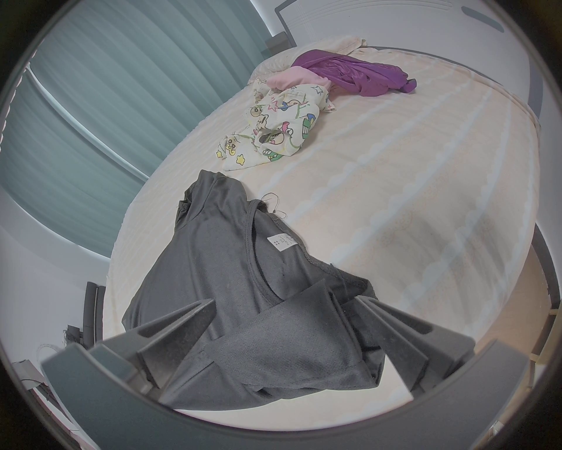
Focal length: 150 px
What's the z-distance of the spot at pixel (270, 148) from the camera in centimetres? Reply in plain English.

The camera is 25.3 cm from the spot at pixel (270, 148).

How far is the spot at pixel (393, 203) from where the picture was taken in centimetres? Reply in plain English.

Looks like 14.6 cm.

How much distance separates the camera from the spot at pixel (285, 245) in centimetres? Reply in plain English.

15.3 cm, roughly.

distance from camera to the spot at pixel (208, 101) in centimetres? Reply in plain English.

Around 104.4 cm.

Of the spot at pixel (216, 199) and the spot at pixel (166, 147), which lies nearer to the camera? Reply in plain English.

Looks like the spot at pixel (216, 199).

What's the depth to the spot at pixel (318, 270) in centimetres? Reply in plain English.

Its depth is about 14.9 cm.

Using depth, how far is the spot at pixel (393, 203) from the spot at pixel (285, 245) in centimetres? Reply in plain English.

It's about 13.0 cm.

